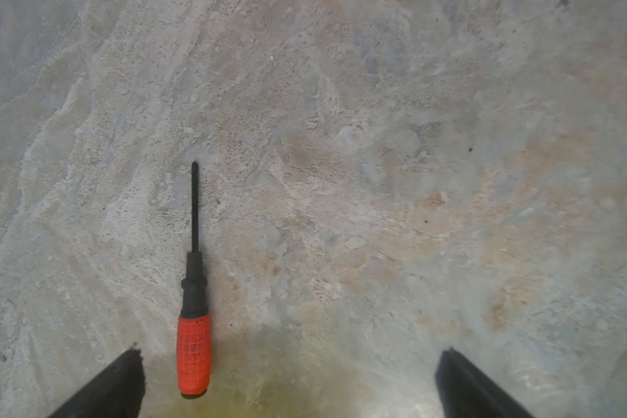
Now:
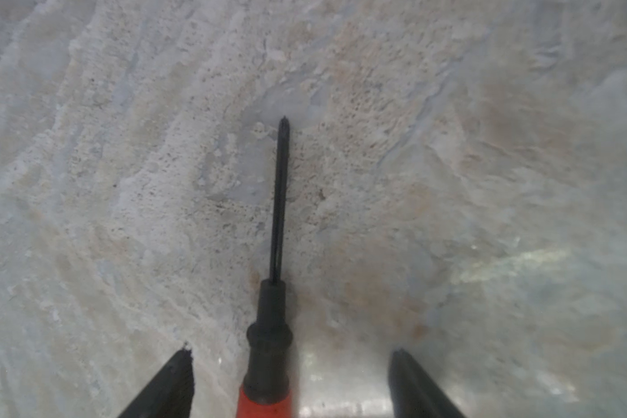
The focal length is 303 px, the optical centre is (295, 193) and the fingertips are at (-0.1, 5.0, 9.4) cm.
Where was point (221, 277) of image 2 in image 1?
[168, 256]
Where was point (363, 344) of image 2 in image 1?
[249, 283]
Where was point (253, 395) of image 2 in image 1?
[184, 315]
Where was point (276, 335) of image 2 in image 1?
[197, 281]
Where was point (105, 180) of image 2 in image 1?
[97, 206]
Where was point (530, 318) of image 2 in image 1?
[328, 254]
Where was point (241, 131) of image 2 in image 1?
[173, 171]
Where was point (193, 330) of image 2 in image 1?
[154, 291]
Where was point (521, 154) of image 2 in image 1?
[309, 170]
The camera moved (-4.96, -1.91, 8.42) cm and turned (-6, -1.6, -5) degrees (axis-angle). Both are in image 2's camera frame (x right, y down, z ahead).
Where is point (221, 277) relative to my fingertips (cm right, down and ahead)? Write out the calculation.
In image 1: (168, 256)
Lens distortion: small
Without the rotation = (168, 256) rotated by (6, 1.6, 5) degrees = (176, 212)
Disparity in y = 212 − 277 = -65 px
Pixels from centre = 212 − 193 = 19 px
Depth = (focal length × move down − pixels from centre × move ahead) ÷ disparity = (303 × (-1.91) − 19 × 8.42) ÷ (-65) = (-578.73 − 159.98) ÷ (-65) = -738.71 ÷ (-65) = 11.4 cm
Right of the camera ≈ -2.8 cm
Down from the camera ≈ 3.0 cm
From the fingertips = (right, down, depth) − fingertips = (-2.8, 3.0, 11.4) − (-0.1, 5.0, 9.4) = (-2.7, -2.0, 2.0) cm
Between the fingers? no
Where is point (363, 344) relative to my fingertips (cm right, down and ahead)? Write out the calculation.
In image 1: (249, 283)
Lens distortion: small
Without the rotation = (249, 283) rotated by (6, 1.6, 5) degrees = (253, 245)
Disparity in x = 253 − 363 = -110 px
Pixels from centre = 253 − 295 = -42 px
Depth = (focal length × move right − pixels from centre × move ahead) ÷ disparity = (303 × (-4.96) − (-42) × 8.42) ÷ (-110) = (-1502.88 − (-353.64)) ÷ (-110) = -1149.24 ÷ (-110) = 10.4 cm
Right of the camera ≈ 2.4 cm
Down from the camera ≈ 4.9 cm
From the fingertips = (right, down, depth) − fingertips = (2.4, 4.9, 10.4) − (-0.1, 5.0, 9.4) = (2.5, -0.1, 1.0) cm
Between the fingers? maybe
